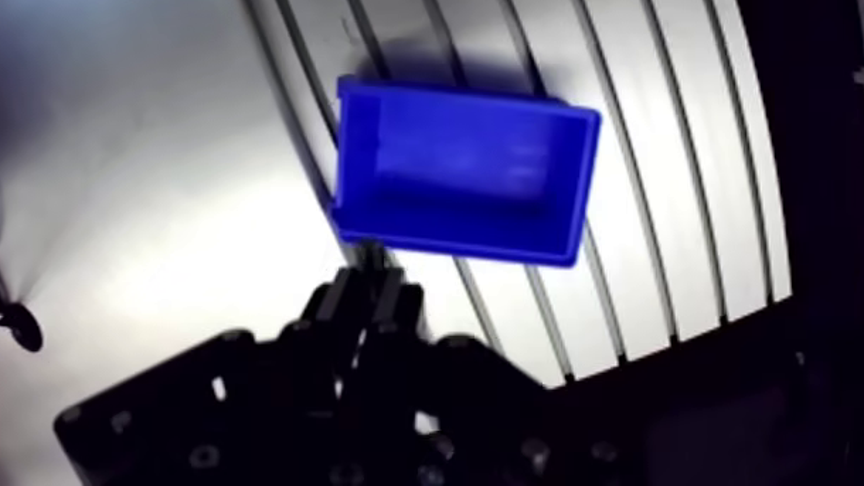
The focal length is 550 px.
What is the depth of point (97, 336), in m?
0.439
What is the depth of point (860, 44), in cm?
120.8
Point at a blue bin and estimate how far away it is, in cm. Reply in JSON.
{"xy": [466, 165], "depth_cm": 39.8}
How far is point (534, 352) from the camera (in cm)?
45.2
